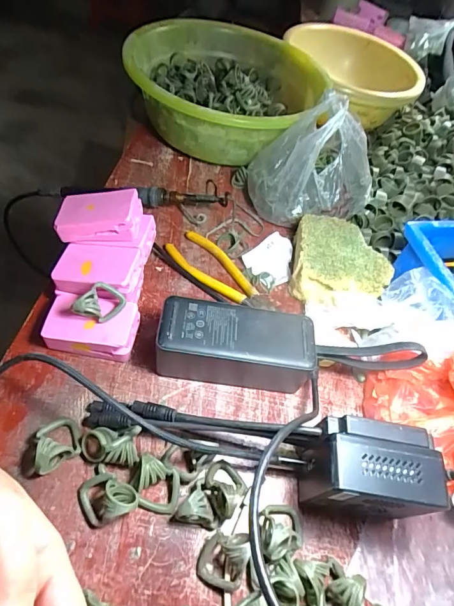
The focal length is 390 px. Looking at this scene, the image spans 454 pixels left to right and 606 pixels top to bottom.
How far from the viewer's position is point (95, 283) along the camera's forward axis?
1.068 feet

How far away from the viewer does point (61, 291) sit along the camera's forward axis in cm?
34.8

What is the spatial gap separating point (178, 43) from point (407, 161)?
0.389 m

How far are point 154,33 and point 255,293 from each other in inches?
15.98

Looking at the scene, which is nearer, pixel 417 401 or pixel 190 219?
pixel 417 401

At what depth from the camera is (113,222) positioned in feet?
1.138

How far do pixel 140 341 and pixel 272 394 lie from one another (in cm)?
12.8

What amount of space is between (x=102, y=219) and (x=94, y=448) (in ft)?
0.631

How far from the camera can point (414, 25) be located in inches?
35.95

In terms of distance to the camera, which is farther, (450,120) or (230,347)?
(450,120)

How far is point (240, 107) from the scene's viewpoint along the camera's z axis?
0.507 metres

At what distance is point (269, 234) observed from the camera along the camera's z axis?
47.1 cm

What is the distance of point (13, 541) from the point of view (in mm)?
174

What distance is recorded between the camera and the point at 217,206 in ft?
1.588

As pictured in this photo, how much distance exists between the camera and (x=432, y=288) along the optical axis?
366 mm

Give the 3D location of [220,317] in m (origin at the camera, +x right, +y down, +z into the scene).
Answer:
(-0.006, 0.012, 0.325)

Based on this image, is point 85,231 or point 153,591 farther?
point 85,231

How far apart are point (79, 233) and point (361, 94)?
1.579 ft

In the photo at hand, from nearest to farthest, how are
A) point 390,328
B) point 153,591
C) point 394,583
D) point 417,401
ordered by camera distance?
point 153,591 < point 394,583 < point 417,401 < point 390,328

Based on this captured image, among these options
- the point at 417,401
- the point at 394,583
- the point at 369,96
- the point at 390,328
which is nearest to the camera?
the point at 394,583

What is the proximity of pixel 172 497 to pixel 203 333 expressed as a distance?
12.2 centimetres

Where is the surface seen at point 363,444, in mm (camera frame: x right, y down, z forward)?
(89, 92, 254)

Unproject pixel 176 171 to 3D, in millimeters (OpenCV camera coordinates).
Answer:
(-66, -174, 516)
